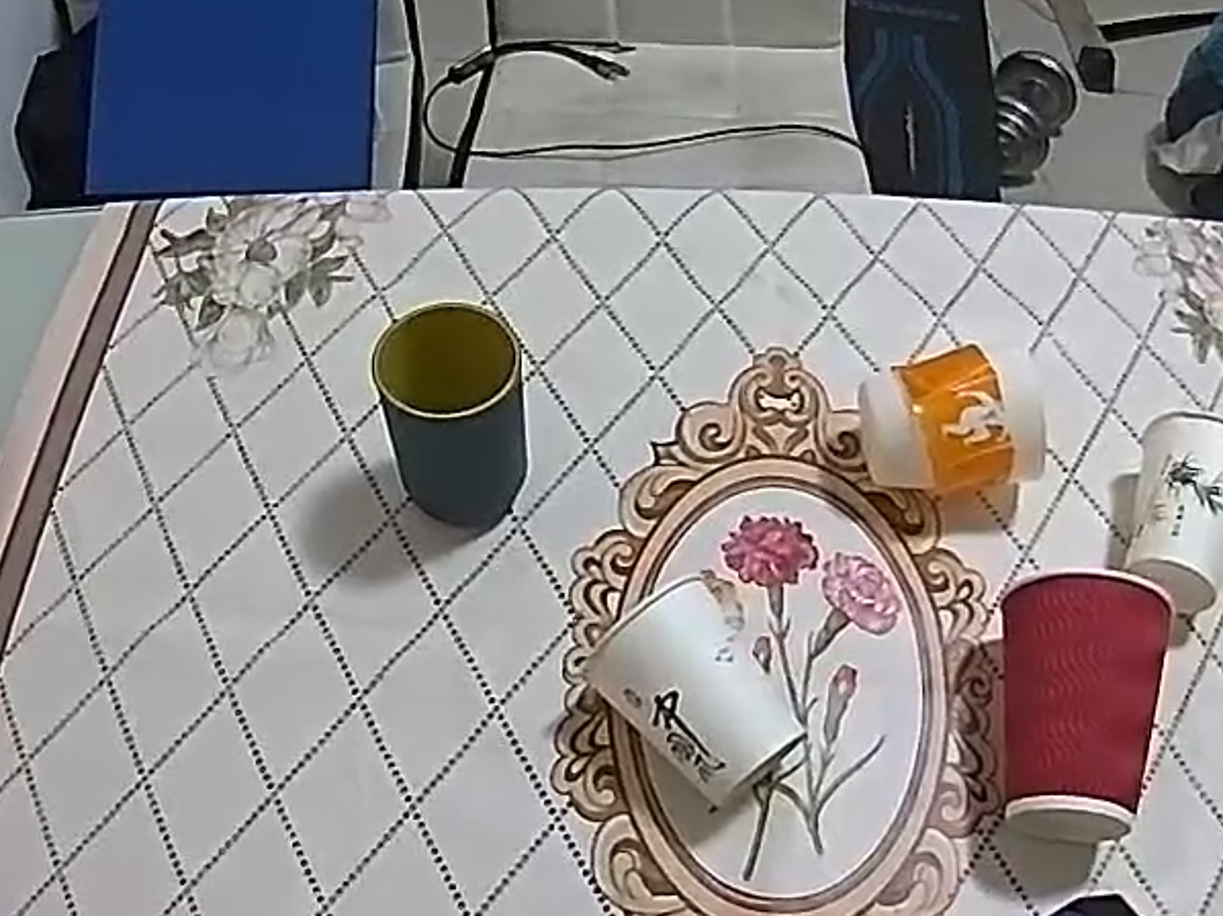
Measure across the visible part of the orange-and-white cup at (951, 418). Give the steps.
Physical size ≈ 7.2 cm
Opposite edges: (944, 355), (961, 491)
Size in the image = √((961 - 944)² + (491 - 355)²) = 137 px
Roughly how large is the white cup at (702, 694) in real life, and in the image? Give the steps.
Physical size ≈ 9.5 cm
Opposite edges: (630, 615), (772, 771)
Size in the image = √((772 - 630)² + (771 - 615)²) = 211 px
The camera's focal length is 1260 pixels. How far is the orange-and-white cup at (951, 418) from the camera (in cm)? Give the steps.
Distance = focal length × physical size / size in the image = 1260 × 7.2 / 137 = 66.2 cm
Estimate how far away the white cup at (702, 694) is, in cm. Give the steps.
Distance = focal length × physical size / size in the image = 1260 × 9.5 / 211 = 56.7 cm
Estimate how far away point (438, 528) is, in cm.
68.2
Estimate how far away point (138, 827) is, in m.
0.60
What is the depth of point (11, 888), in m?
0.58
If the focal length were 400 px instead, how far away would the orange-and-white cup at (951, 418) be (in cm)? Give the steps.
Distance = focal length × physical size / size in the image = 400 × 7.2 / 137 = 21.0 cm
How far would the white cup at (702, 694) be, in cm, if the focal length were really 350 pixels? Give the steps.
Distance = focal length × physical size / size in the image = 350 × 9.5 / 211 = 15.8 cm
